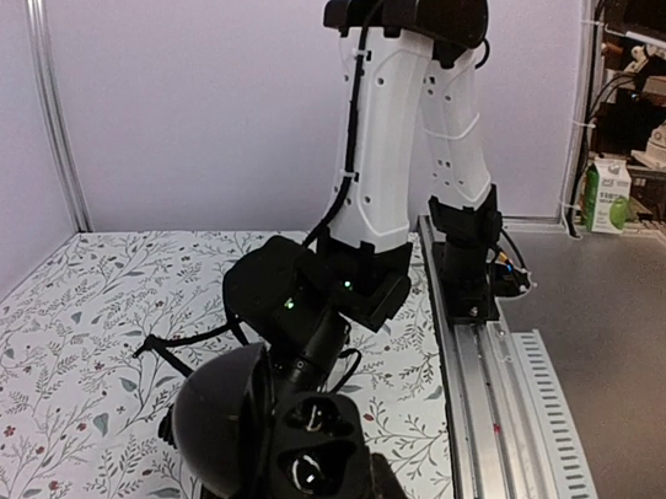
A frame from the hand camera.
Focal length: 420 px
- depth offset the surface at (74, 95) relative to the surface at (568, 7): 0.156 m
- viewer distance to the surface at (241, 7): 0.620 m
- straight-line distance the surface at (74, 95) to the surface at (497, 291): 0.862 m
- sensor-to-surface at (456, 150) distance: 0.420 m
- camera-to-surface at (520, 76) distance: 0.628 m
- the surface at (497, 291) depth estimate: 0.550 m
- estimated depth of the surface at (571, 17): 0.562 m
